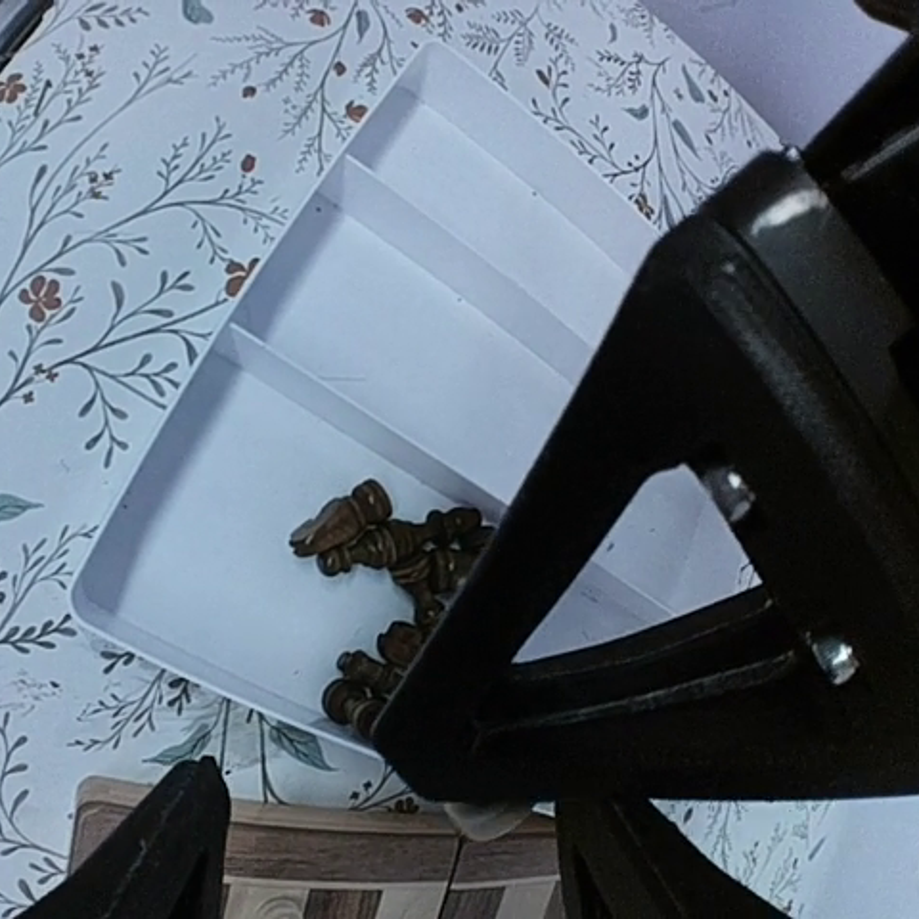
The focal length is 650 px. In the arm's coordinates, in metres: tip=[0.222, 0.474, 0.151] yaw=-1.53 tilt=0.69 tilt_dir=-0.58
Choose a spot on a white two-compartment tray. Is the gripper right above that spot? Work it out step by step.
White two-compartment tray: at (412, 336)
Going straight down, the gripper lands at: (218, 645)
Gap right in the image ≈ 0.079 m
Gap up in the image ≈ 0.117 m
Image right, in the arm's axes = (cos(yaw), sin(yaw)) = (cos(-1.53), sin(-1.53)) = (0.041, -0.999)
Image up, in the arm's axes = (-sin(yaw), cos(yaw)) = (0.999, 0.041)
Move = gap right * image right + gap up * image up = 0.079 * (0.041, -0.999) + 0.117 * (0.999, 0.041) = (0.120, -0.074) m
Goal = tip + move = (0.222, 0.474) + (0.120, -0.074) = (0.342, 0.400) m
Distance to move = sqrt(0.120^2 + (-0.074)^2) = 0.141 m
Lined up (within 0.02 m)? 0.141 >= 0.02, so no
